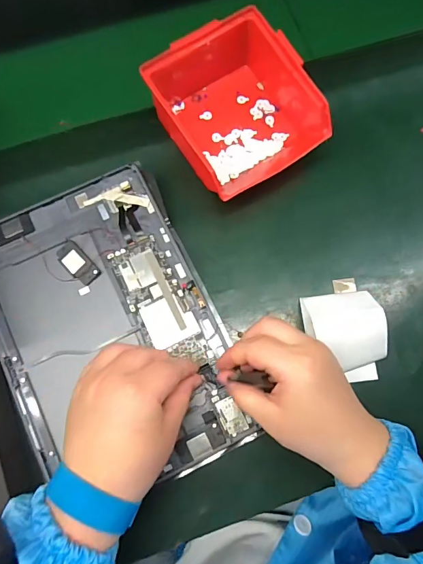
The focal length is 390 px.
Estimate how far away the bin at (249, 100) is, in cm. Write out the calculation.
Endpoints: (195, 30), (282, 171)
Actual size ≈ 15.4 cm
Size in pixels = √((282 - 195)² + (171 - 30)²) = 166 px
Distance from the camera = focal length · actual size / size in pixels = 390 · 15.4 / 166 = 36.2 cm
